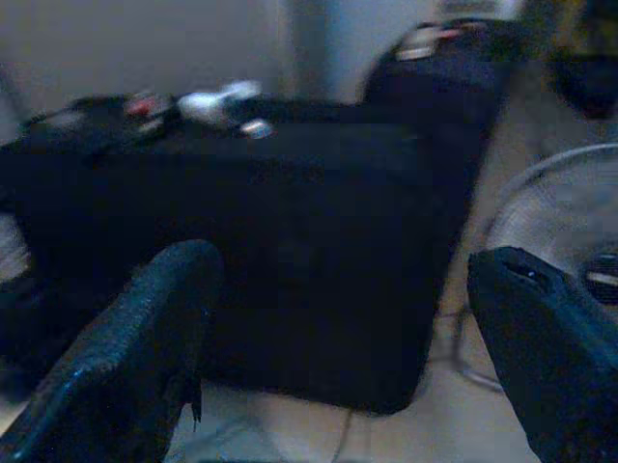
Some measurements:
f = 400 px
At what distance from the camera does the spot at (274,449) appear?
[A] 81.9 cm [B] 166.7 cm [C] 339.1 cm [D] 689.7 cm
A
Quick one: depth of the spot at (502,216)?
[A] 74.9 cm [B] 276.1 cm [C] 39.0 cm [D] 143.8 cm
A
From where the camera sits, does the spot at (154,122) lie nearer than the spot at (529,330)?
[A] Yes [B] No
B
